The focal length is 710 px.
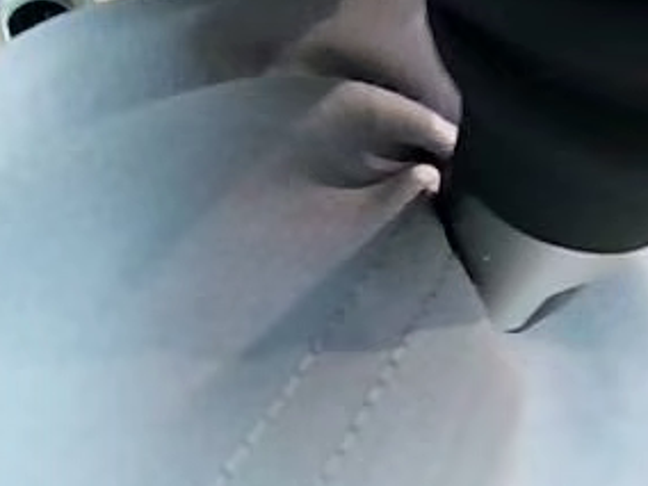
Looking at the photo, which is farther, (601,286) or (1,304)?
(601,286)

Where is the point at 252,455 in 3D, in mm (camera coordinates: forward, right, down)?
(75, -8, 22)

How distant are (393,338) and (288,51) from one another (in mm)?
45

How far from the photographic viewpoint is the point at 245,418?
0.076 meters

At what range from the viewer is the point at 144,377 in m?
0.074

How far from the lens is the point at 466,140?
82mm

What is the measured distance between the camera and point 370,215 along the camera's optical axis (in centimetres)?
8.8

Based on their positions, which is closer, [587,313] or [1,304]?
[1,304]

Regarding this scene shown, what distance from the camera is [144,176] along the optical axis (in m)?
0.082

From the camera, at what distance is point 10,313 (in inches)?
3.00

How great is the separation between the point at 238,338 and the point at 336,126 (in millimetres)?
31

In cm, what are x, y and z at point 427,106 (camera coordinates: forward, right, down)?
(10.8, 1.6, -2.1)

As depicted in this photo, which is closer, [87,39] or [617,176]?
[617,176]

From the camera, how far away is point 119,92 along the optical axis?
0.095 m

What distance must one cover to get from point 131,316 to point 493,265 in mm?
45

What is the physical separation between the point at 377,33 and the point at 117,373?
64 millimetres

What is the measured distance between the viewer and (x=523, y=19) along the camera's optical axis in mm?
63

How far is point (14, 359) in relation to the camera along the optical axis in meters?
0.074

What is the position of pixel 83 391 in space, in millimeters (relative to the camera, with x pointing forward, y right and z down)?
(72, -25, 15)

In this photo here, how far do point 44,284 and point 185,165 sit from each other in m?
0.021

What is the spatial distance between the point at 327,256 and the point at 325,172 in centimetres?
1.1
